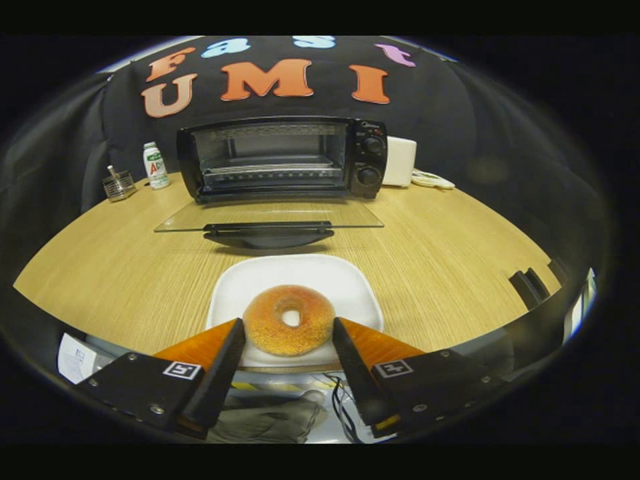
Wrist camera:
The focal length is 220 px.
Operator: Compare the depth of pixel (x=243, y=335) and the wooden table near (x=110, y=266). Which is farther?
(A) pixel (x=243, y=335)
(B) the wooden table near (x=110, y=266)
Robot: B
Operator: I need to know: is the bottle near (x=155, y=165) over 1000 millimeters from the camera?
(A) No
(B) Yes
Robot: A
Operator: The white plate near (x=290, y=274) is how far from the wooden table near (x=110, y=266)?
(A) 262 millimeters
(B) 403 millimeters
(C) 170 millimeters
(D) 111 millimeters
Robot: A
